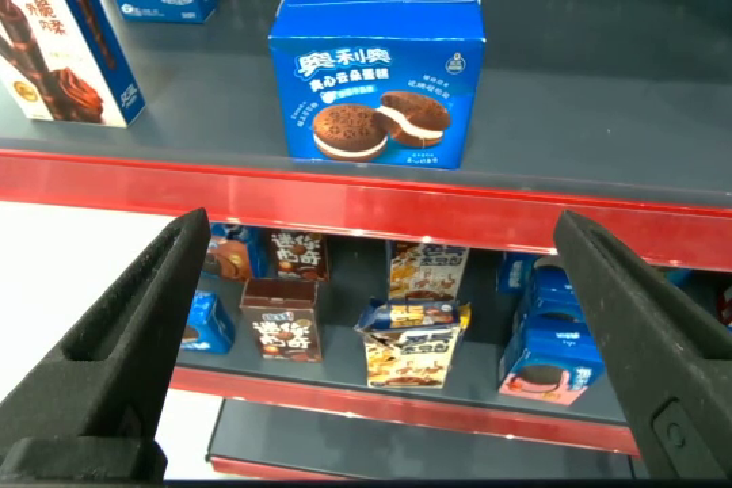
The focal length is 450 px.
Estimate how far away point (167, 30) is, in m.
0.412
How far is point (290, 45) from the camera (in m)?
0.219
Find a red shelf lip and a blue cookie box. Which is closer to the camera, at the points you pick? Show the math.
Red shelf lip: at (49, 176), depth ≈ 30.8 cm
Blue cookie box: at (377, 82), depth ≈ 22.8 cm
Depths: 22.8 < 30.8
Closer: blue cookie box
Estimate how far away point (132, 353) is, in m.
0.082
